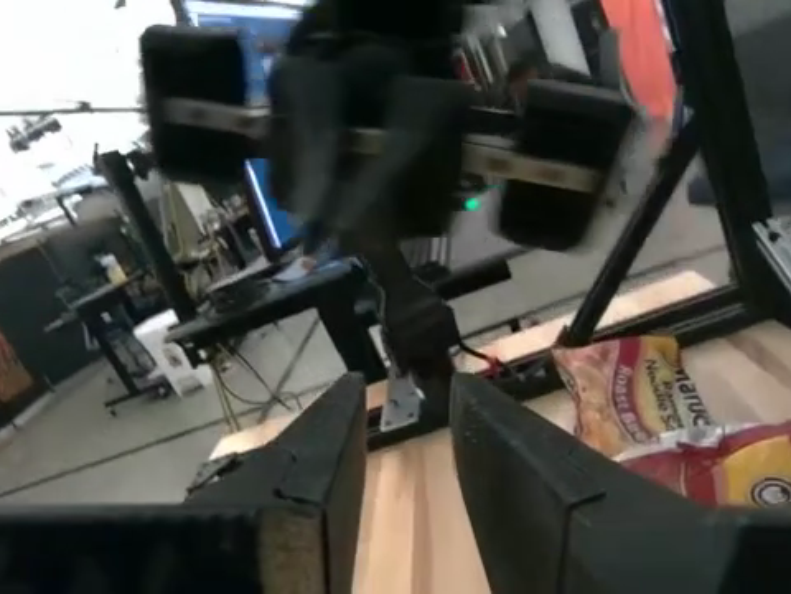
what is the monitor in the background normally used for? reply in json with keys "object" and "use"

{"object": "monitor", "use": "displaying images and text from a computer"}

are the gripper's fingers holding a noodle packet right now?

no, they're empty

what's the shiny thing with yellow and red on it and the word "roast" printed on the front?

it's a packet of instant ramen noodles.

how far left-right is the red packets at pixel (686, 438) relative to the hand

17.1 cm to the right.

